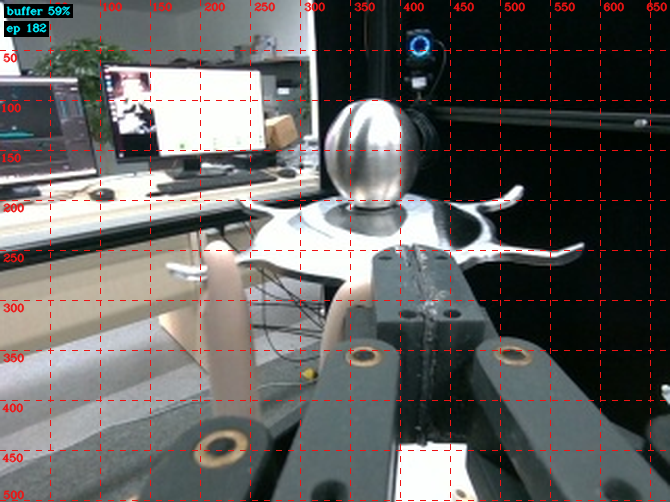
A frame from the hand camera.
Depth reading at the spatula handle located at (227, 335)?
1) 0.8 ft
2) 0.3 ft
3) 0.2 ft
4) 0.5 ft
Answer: 4) 0.5 ft
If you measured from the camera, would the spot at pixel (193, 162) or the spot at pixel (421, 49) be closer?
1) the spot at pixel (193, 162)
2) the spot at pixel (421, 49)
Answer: 2) the spot at pixel (421, 49)
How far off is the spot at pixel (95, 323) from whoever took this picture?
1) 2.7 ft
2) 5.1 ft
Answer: 2) 5.1 ft
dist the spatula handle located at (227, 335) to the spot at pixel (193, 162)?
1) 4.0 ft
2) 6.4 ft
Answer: 2) 6.4 ft
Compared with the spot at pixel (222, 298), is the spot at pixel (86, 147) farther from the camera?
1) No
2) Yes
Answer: 2) Yes
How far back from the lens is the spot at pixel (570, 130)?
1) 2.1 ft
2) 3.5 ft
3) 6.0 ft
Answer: 2) 3.5 ft
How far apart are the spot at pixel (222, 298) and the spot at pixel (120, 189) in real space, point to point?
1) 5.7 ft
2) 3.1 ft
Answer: 1) 5.7 ft
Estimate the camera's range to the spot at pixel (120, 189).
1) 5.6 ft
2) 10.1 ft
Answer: 1) 5.6 ft
